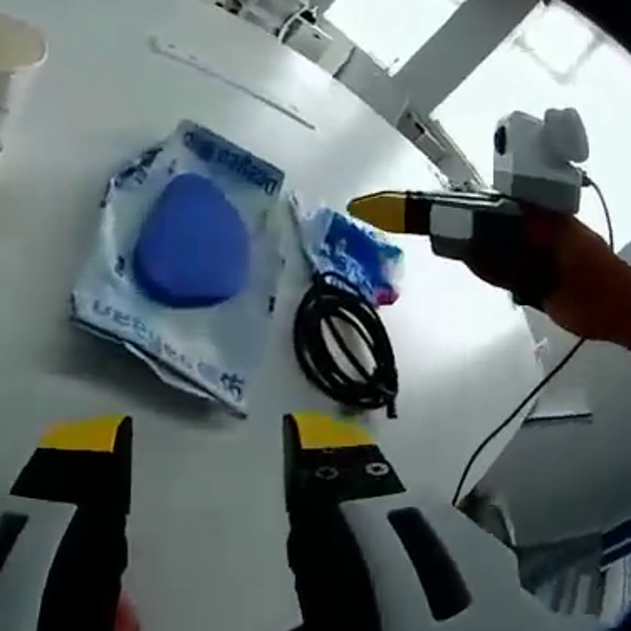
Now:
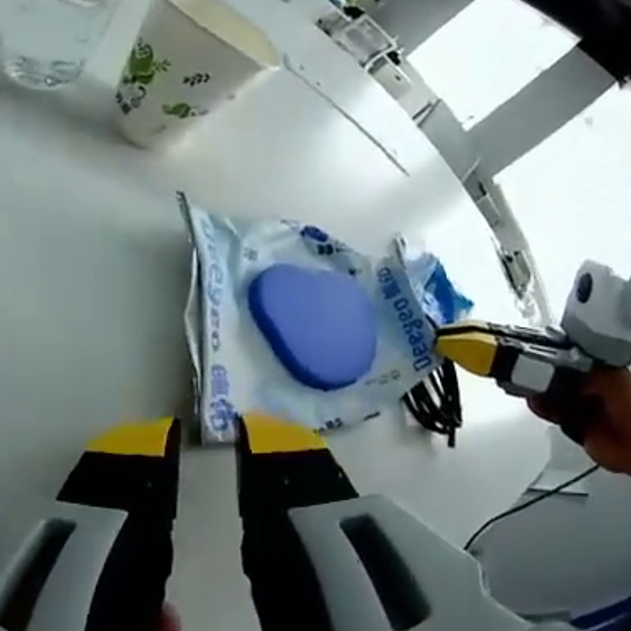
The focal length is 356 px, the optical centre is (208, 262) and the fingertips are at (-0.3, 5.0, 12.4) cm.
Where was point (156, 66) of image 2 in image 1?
out of view
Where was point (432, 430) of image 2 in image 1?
[362, 408]
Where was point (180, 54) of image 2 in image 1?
out of view
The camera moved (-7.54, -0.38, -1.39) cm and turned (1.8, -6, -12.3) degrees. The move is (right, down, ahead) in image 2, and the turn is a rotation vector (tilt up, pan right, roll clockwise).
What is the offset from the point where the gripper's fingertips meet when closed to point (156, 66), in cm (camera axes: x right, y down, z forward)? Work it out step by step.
Match in image 1: out of view, so can't triangulate
Depth by eye ≈ 14.5 cm
Right of the camera ≈ -2.4 cm
Down from the camera ≈ -9.1 cm
Offset = (right, down, depth) − fingertips = (-2.4, -9.1, 14.5) − (-0.3, 5.0, 12.4) = (-2.1, -14.1, 2.1) cm
Between the fingers? no
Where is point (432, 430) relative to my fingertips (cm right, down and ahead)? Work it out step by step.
Match in image 1: (362, 408)
Lens distortion: too large to triangulate
Depth by eye ≈ 22.0 cm
Right of the camera ≈ 17.9 cm
Down from the camera ≈ 13.4 cm
Offset = (right, down, depth) − fingertips = (17.9, 13.4, 22.0) − (-0.3, 5.0, 12.4) = (18.2, 8.4, 9.6) cm
Between the fingers? no
